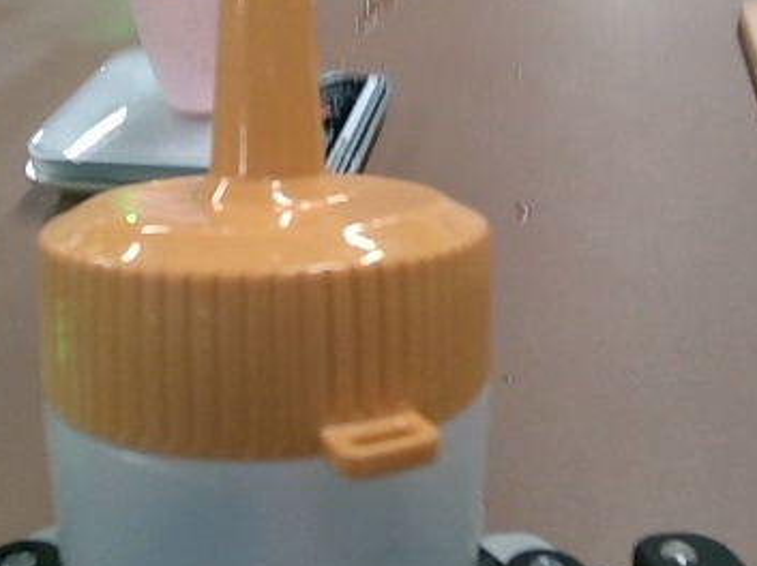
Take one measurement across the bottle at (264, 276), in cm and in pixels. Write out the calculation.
Actual size ≈ 4.5 cm
Opposite edges: (41, 276), (490, 276)
Size in pixels = 490 - 41 = 449 px
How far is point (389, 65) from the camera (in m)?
0.615
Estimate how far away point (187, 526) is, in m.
0.075
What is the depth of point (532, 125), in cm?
52.9
